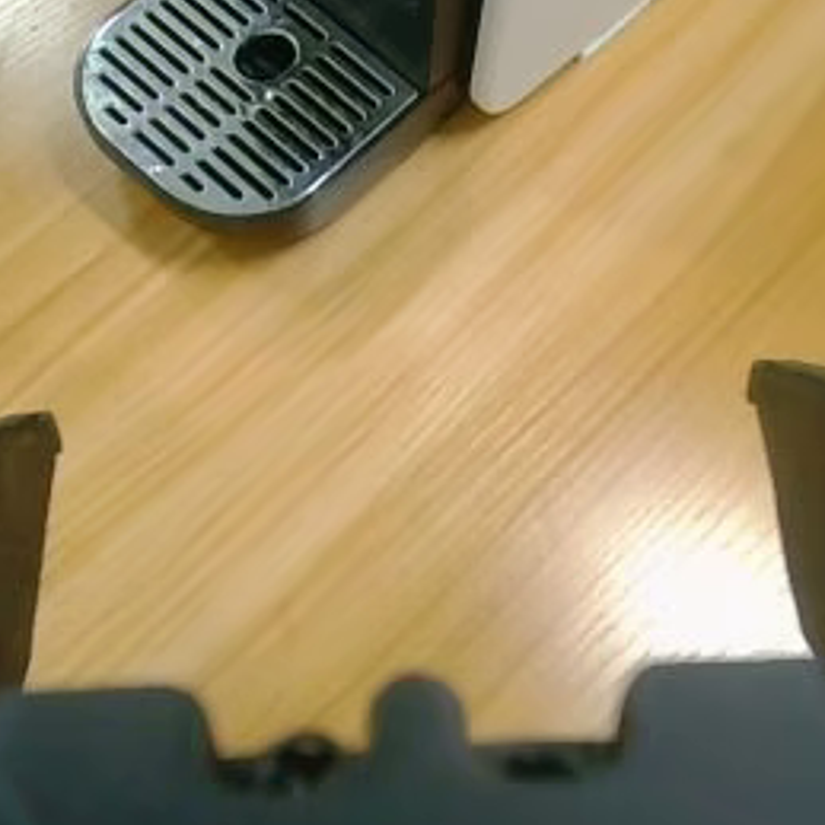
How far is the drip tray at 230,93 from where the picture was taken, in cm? approximately 27.1cm
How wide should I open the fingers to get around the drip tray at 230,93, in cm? approximately 8.2cm
